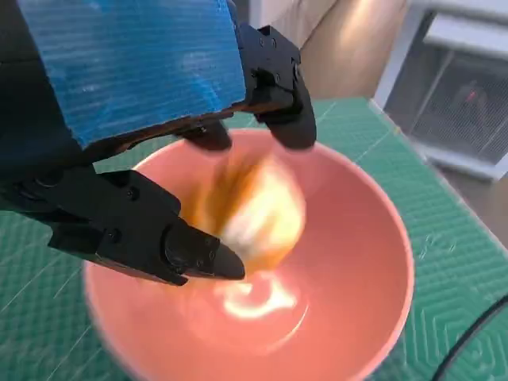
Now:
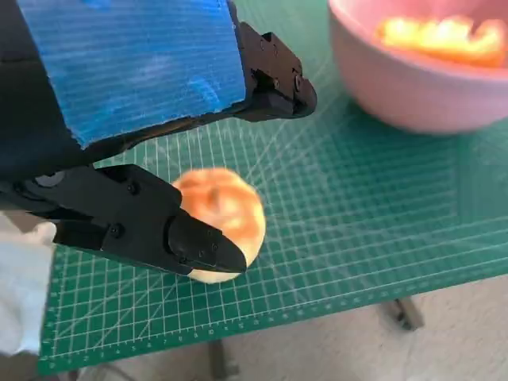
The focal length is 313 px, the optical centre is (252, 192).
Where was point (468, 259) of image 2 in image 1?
out of view
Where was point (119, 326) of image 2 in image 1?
out of view
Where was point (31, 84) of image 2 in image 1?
on the gripper
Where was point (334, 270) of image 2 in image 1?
out of view
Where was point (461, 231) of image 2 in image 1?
out of view
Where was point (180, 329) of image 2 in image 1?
out of view
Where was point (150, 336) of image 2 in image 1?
out of view
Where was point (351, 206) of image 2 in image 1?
out of view
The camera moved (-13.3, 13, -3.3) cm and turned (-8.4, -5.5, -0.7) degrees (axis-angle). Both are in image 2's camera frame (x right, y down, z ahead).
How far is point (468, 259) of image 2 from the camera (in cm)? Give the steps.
In image 1: out of view, so can't triangulate
Depth ~ 22.4 cm
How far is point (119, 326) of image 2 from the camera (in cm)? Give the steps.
In image 1: out of view, so can't triangulate
Depth ~ 20.0 cm
